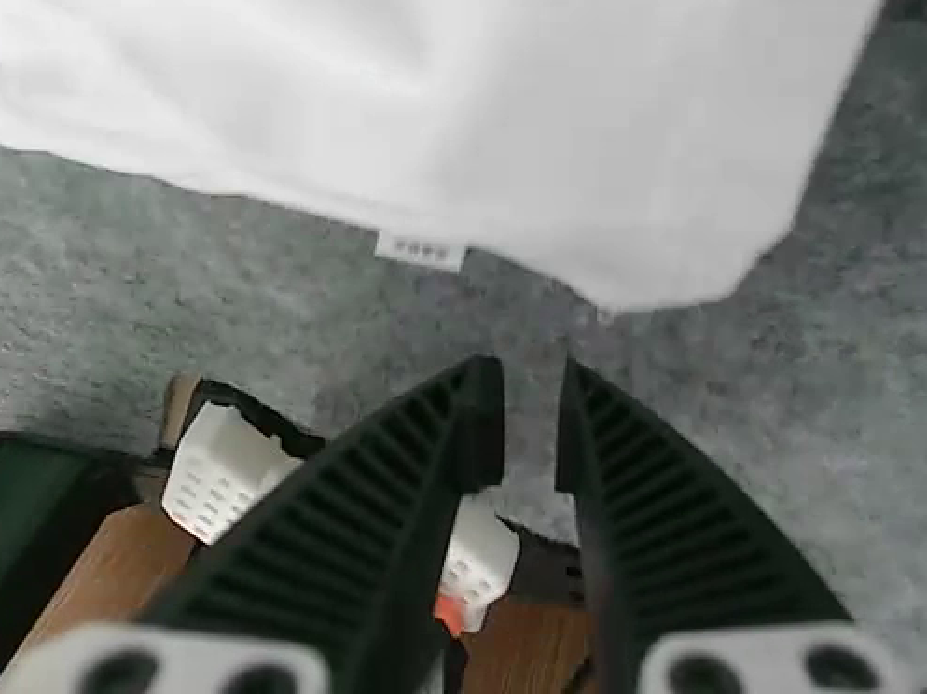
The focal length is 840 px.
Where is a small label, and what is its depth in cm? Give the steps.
Location: (420, 250)
Edge pixels: (377, 244), (463, 261)
Size in the image = sqrt((463 - 377)**2 + (261 - 244)**2) = 88 px
Physical size ~ 1.8 cm
Distance = focal length * physical size / size in the image = 840 * 1.8 / 88 = 17.2 cm
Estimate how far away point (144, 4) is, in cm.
14.2
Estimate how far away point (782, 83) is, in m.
0.122
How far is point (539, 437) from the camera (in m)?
0.202
